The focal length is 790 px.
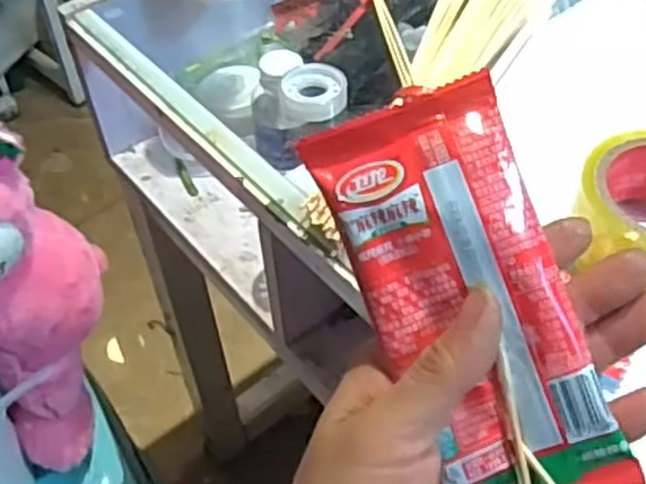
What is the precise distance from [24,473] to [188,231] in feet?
0.90

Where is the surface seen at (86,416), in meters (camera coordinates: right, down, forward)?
(-0.217, 0.160, 0.744)

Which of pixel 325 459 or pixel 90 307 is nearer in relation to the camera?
pixel 325 459

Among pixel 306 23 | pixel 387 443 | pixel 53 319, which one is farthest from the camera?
pixel 306 23

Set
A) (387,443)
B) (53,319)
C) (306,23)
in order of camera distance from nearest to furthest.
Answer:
(387,443) < (53,319) < (306,23)

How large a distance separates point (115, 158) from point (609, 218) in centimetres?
51.6

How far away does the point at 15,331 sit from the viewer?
0.59m

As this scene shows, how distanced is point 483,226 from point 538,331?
36mm

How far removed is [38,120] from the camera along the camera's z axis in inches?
69.54

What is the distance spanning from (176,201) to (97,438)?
0.785 feet

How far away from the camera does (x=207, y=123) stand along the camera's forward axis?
1.888 ft

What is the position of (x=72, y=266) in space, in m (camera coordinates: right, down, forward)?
(-0.199, 0.018, 0.637)

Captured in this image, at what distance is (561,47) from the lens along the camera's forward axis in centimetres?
63.5

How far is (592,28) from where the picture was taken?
637mm

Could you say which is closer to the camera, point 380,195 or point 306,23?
point 380,195

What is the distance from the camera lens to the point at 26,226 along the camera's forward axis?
1.850ft

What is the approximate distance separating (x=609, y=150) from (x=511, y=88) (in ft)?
0.59

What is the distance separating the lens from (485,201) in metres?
0.24

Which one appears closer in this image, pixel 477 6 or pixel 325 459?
pixel 325 459

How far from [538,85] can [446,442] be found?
1.487 feet

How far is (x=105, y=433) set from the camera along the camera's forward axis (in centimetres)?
78.2

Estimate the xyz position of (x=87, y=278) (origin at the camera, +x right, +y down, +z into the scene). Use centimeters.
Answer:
(-19.2, 2.8, 65.4)

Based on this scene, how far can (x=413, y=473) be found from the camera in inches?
8.97
